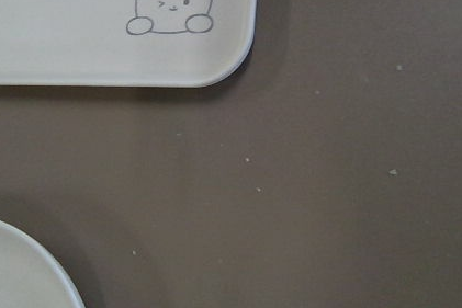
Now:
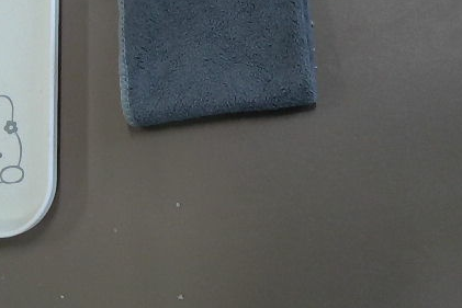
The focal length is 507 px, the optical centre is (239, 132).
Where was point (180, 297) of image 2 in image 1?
[392, 172]
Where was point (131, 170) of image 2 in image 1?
[342, 26]
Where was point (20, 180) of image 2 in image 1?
[208, 30]
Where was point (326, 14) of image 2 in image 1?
out of view
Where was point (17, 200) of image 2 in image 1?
[203, 51]
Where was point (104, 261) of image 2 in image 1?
[302, 125]
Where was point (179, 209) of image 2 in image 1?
[400, 74]
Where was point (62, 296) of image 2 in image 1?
[247, 159]
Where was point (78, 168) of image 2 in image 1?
[277, 20]
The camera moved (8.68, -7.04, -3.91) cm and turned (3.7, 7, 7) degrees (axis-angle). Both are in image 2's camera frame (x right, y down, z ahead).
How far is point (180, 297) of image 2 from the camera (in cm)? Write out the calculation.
Match in image 1: (392, 172)
Lens distortion: small
Without the rotation = (392, 172) rotated by (-3.7, -7, -7) degrees = (333, 189)
Shift in x = 333 - 180 = 153 px
Pixels from centre = 333 - 239 = 94 px
Depth = (focal length * move right - pixels from centre * move ahead) / shift = (507 * 8.68 - 94 * (-3.91)) / 153 = (4400.76 - (-367.54)) / 153 = 4768.3 / 153 = 31.2 cm
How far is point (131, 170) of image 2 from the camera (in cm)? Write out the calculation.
Match in image 1: (342, 26)
Lens distortion: small
Without the rotation = (342, 26) rotated by (-3.7, -7, -7) degrees = (267, 53)
Shift in x = 267 - 131 = 136 px
Pixels from centre = 267 - 239 = 28 px
Depth = (focal length * move right - pixels from centre * move ahead) / shift = (507 * 8.68 - 28 * (-3.91)) / 136 = (4400.76 - (-109.48)) / 136 = 4510.24 / 136 = 33.2 cm
